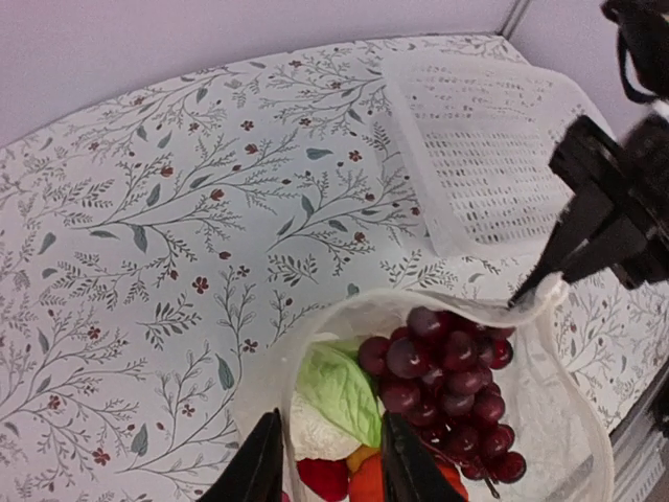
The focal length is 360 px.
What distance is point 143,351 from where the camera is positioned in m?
0.303

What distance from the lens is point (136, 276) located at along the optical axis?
1.086 feet

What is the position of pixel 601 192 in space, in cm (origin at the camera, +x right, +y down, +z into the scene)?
(13.4, -2.6, 14.0)

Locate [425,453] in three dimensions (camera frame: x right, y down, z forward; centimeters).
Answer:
(2.2, 4.7, 7.0)

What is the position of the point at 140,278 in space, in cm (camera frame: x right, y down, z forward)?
(-19.7, 3.3, 33.1)

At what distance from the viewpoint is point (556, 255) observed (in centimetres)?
15.6

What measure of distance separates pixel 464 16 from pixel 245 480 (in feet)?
2.577

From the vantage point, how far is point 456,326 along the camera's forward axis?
17.1 cm

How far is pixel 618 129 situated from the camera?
0.510m

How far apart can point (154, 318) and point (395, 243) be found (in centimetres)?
26.5

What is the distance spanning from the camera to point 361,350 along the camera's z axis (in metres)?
0.185

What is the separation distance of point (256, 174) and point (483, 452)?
35.0 centimetres

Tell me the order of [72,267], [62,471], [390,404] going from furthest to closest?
[72,267], [62,471], [390,404]

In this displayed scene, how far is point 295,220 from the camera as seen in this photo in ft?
1.249

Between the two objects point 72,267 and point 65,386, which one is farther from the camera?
point 72,267

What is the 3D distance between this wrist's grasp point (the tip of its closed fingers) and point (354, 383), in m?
0.086

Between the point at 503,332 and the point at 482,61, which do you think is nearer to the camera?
the point at 503,332

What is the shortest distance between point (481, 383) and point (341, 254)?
8.90 inches

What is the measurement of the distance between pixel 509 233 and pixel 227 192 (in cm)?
34.4

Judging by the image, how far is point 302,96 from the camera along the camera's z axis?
0.458 metres

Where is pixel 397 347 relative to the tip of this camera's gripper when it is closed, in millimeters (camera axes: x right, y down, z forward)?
(33, -1, 77)

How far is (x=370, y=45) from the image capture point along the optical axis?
53.1 centimetres

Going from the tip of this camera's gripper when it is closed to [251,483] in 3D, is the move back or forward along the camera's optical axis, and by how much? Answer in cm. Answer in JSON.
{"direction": "back", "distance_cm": 3.3}

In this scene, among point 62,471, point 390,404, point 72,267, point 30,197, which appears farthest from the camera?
point 30,197

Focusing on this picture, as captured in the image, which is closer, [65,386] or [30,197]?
[65,386]

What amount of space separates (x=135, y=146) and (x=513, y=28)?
800 millimetres

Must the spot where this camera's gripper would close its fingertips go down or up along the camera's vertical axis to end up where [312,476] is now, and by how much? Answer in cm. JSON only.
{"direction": "down", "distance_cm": 9.8}
